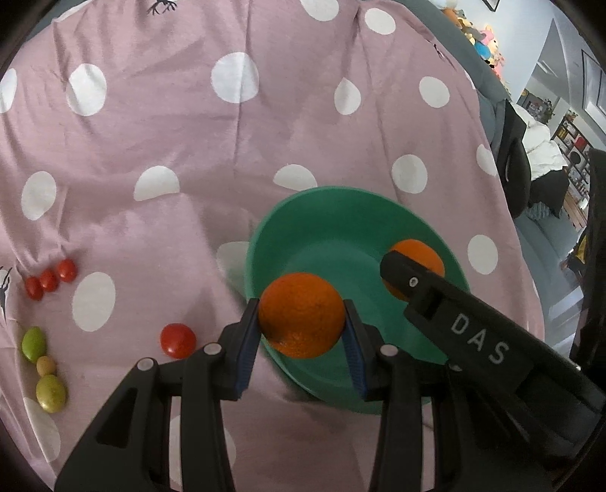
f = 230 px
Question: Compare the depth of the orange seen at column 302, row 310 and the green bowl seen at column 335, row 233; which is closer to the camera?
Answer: orange

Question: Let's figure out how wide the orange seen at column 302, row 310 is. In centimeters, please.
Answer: 3.8

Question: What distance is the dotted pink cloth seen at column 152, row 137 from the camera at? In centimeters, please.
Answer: 22.2

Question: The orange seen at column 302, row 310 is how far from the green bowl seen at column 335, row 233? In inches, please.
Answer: 6.9

